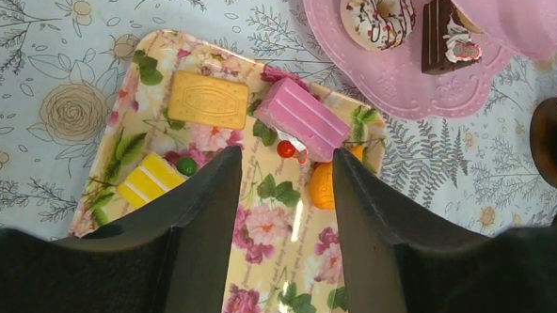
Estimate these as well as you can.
Q1. Suppose a coordinate system puts the yellow biscuit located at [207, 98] at a higher x than the donut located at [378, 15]. Toward which image side, left or right, does x increase?
A1. Left

Q2. If fog creeps into the image from the top edge, which of the donut or the yellow biscuit is swallowed first?
A2. The donut

Q3. Should a hand pushing the donut toward the gripper rest on its right side, camera's view?
A3. Yes

Q4. Which sideways direction, left or right, would not bring the gripper nearer to the yellow biscuit as the camera sees it?
A4. Right

